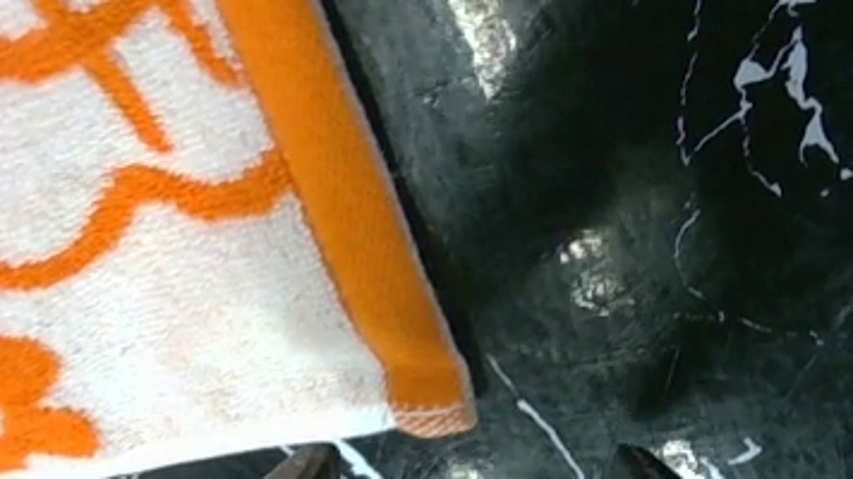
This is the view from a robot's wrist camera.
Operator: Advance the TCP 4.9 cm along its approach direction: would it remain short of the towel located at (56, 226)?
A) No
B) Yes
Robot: A) No
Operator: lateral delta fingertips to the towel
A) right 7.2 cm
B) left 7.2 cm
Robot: B) left 7.2 cm
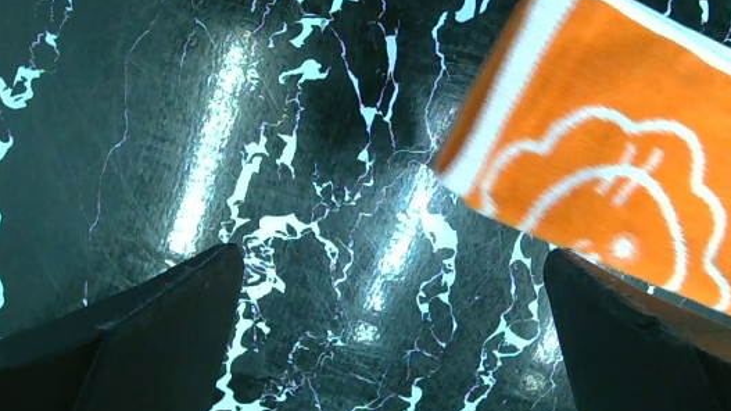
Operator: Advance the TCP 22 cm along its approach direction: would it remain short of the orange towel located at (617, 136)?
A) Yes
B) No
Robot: B) No
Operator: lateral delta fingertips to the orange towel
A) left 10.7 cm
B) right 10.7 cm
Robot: B) right 10.7 cm
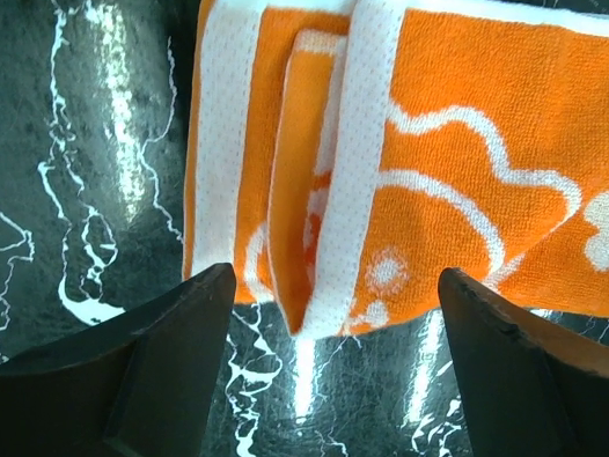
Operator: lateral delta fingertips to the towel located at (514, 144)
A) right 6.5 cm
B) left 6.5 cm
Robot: A) right 6.5 cm
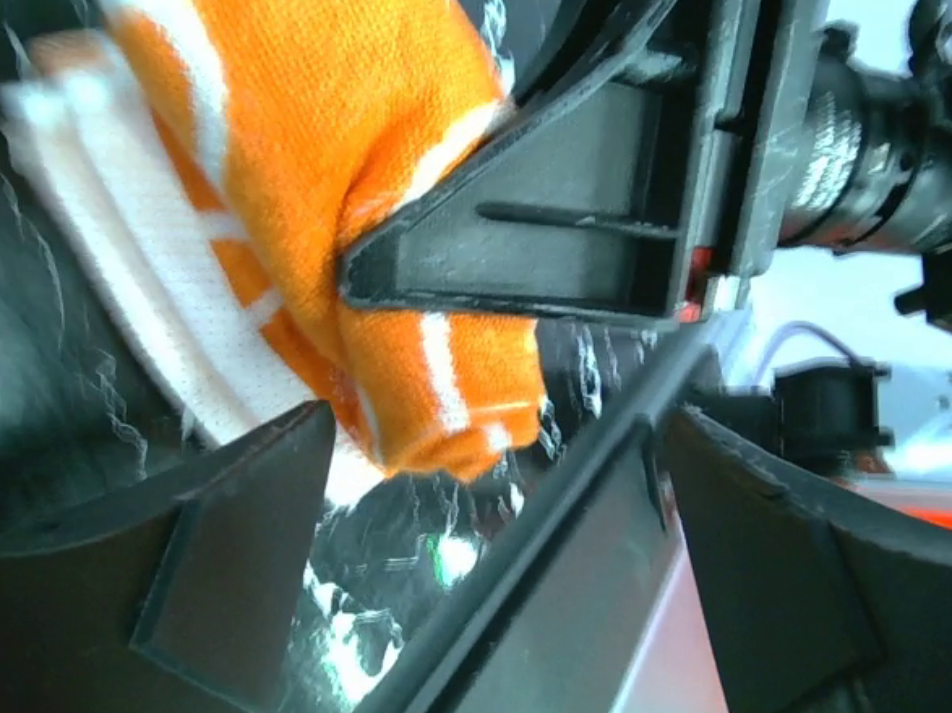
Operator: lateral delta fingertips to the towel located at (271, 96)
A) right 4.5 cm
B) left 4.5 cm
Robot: B) left 4.5 cm
